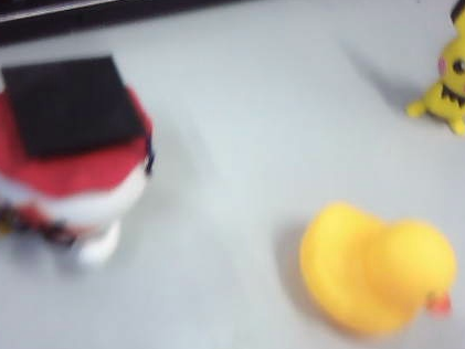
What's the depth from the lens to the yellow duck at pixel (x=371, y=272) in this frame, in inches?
6.5in.

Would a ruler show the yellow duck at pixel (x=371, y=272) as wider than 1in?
Yes.

